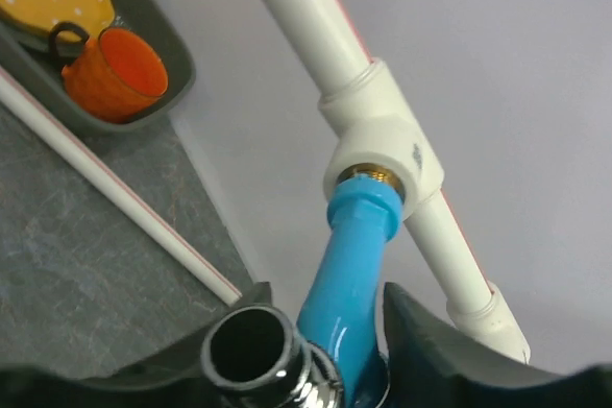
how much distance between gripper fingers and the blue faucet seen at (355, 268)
1.2 in
